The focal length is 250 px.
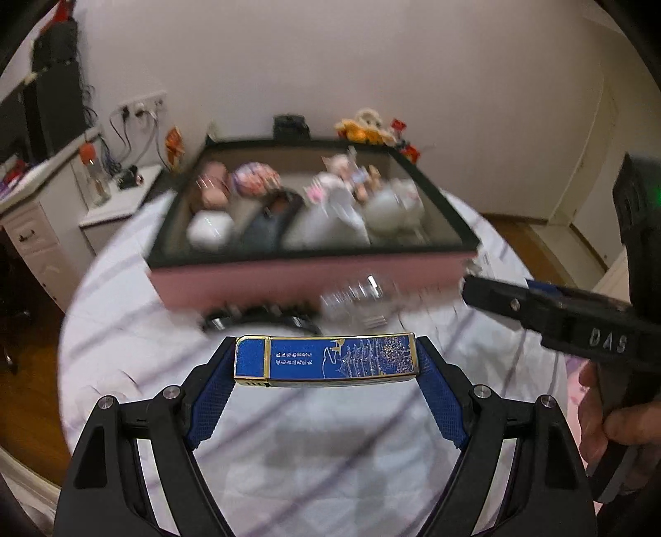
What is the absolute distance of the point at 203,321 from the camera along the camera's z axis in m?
0.175

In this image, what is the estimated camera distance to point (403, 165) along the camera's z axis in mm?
323

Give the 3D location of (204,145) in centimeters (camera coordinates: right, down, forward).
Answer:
(-16.2, -17.0, 28.6)

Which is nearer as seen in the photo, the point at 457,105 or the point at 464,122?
the point at 457,105

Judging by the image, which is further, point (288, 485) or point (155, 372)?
point (155, 372)

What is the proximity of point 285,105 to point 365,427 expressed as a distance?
1144 mm

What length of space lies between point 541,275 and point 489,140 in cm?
112.4

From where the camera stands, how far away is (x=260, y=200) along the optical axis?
299mm

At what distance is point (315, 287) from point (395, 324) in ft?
0.243

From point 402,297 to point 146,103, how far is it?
1204 millimetres

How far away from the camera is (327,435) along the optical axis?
5.44 inches

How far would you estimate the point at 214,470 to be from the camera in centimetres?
10.9

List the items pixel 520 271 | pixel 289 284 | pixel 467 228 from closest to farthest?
pixel 289 284, pixel 467 228, pixel 520 271

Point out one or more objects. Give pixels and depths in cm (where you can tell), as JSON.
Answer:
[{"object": "bedcover", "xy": [331, 462], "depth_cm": 12.5}, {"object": "blue box", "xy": [325, 359], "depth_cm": 10.1}, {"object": "black hair clip", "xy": [255, 321], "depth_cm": 18.4}, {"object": "clear glass bottle", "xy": [358, 300]}, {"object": "pink tray", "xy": [315, 280], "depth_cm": 19.0}]

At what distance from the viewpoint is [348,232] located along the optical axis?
0.208 meters

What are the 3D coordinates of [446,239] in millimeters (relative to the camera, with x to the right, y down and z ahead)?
(132, -34, 251)

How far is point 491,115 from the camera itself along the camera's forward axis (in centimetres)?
108.5

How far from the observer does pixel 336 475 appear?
0.392 feet
